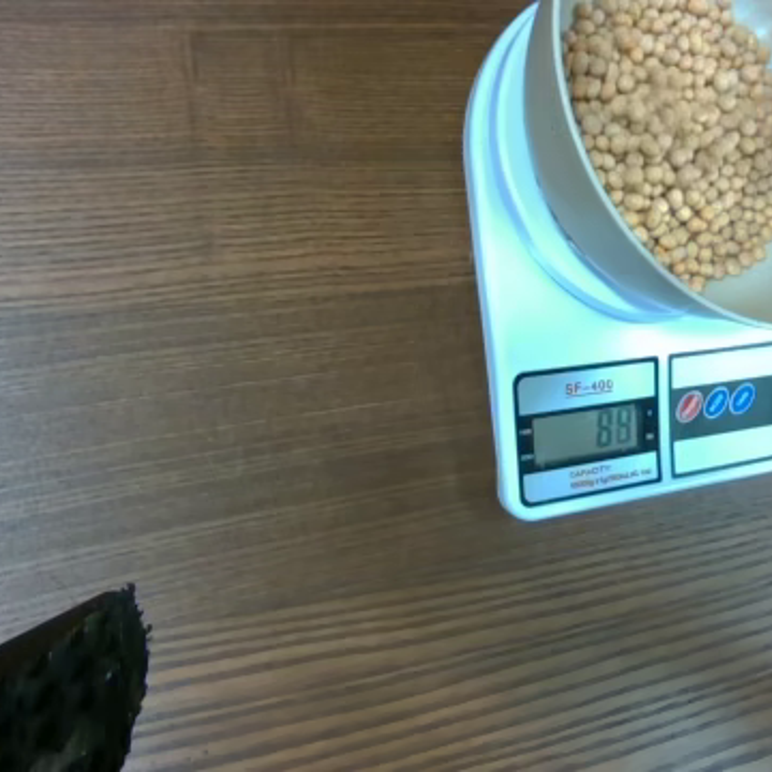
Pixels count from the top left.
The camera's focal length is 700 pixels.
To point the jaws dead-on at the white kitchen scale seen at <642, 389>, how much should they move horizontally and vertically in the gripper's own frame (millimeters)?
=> Shift 67 millimeters to the right and 58 millimeters down.
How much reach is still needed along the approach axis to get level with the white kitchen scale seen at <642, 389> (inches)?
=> Roughly 7.7 inches.
